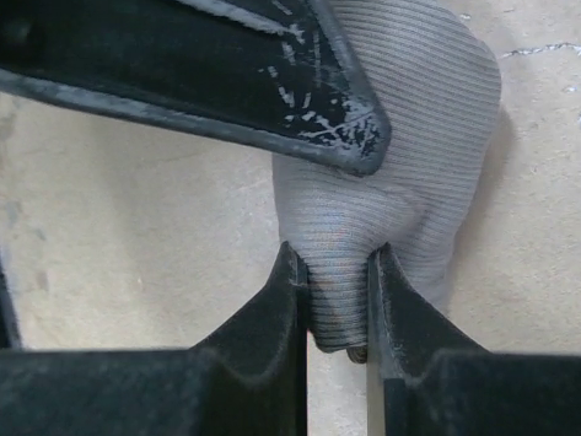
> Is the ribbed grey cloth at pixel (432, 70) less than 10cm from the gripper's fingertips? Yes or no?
Yes
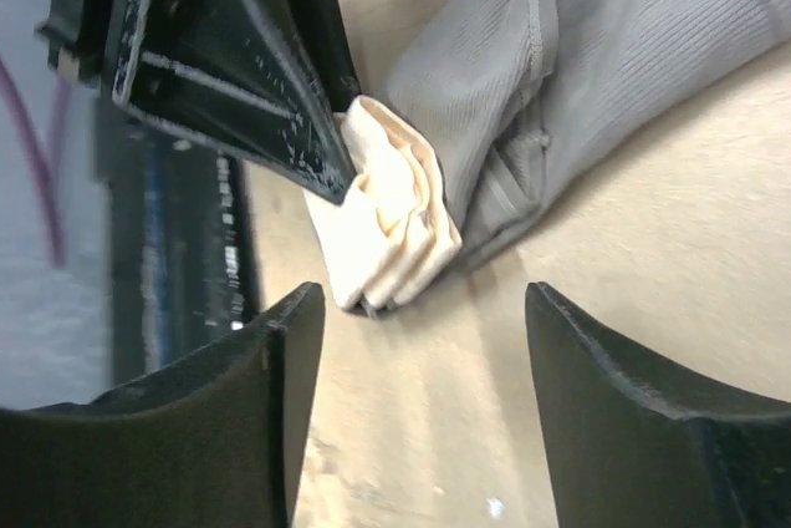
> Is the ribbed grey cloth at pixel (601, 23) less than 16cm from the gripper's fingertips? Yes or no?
Yes
